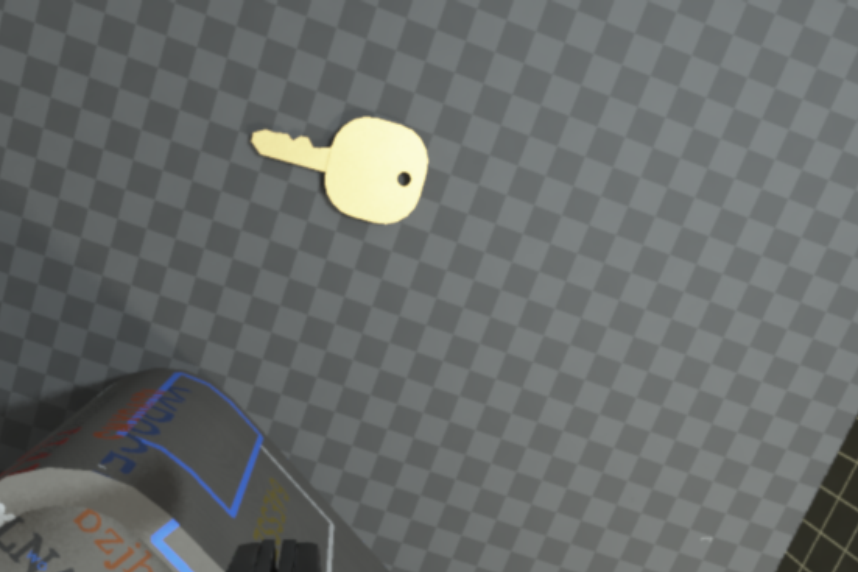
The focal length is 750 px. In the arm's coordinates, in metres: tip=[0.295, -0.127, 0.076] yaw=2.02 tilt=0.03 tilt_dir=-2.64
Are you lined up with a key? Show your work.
Key: at (360, 165)
Spot straight below the gripper: (318, 362)
Error right in the picture ≈ 0.013 m
Error up in the picture ≈ 0.055 m
Picture right, in the arm's axes = (cos(yaw), sin(yaw)) = (cos(2.02), sin(2.02)) = (-0.434, 0.901)
Picture up, in the arm's axes = (-sin(yaw), cos(yaw)) = (-0.901, -0.434)
Move = error right * picture right + error up * picture up = 0.013 * (-0.434, 0.901) + 0.055 * (-0.901, -0.434) = (-0.055, -0.012) m
Target = tip + move = (0.295, -0.127) + (-0.055, -0.012) = (0.240, -0.139) m
Length of the move = sqrt((-0.055)^2 + (-0.012)^2) = 0.056 m
Lined up (within 0.02 m)? 0.056 >= 0.02, so no
